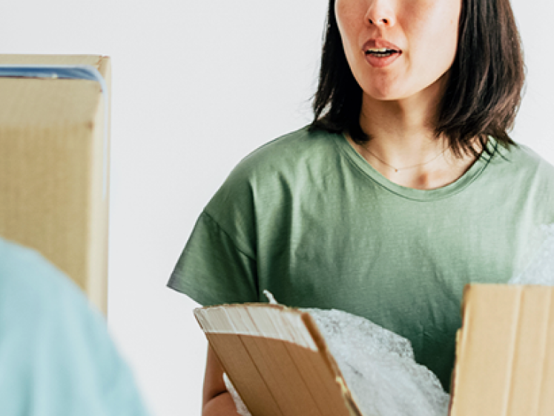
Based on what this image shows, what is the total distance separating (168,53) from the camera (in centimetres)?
160

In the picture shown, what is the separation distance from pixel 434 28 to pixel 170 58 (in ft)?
2.65

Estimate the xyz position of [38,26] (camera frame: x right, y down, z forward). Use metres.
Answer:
(-0.41, -0.32, 1.52)

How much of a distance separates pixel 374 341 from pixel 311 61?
107 cm

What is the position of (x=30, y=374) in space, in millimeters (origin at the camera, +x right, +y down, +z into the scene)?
(-97, 66, 350)

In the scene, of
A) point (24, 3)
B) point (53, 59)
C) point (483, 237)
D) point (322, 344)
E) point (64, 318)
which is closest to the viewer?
point (64, 318)

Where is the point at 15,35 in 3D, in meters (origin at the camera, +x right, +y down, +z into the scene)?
(-0.45, -0.30, 1.51)

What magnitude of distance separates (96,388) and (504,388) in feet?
0.77

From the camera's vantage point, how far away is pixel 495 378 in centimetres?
47

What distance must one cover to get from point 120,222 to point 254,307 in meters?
1.06

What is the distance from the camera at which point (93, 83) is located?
0.52 m

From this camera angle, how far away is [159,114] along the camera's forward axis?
5.22 ft

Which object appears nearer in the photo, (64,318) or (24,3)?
(64,318)

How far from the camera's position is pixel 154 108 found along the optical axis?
1591 millimetres

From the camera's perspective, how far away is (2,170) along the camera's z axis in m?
0.46

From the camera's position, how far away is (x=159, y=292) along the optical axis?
1.59 metres

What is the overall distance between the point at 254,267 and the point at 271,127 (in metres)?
0.69

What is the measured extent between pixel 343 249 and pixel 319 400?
0.41m

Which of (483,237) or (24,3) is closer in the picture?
(483,237)

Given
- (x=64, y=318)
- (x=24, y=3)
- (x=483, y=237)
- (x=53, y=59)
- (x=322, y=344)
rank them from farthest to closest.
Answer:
(x=24, y=3)
(x=483, y=237)
(x=53, y=59)
(x=322, y=344)
(x=64, y=318)

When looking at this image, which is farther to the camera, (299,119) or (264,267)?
(299,119)

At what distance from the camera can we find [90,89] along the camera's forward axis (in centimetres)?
51

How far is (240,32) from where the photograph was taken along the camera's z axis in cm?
161
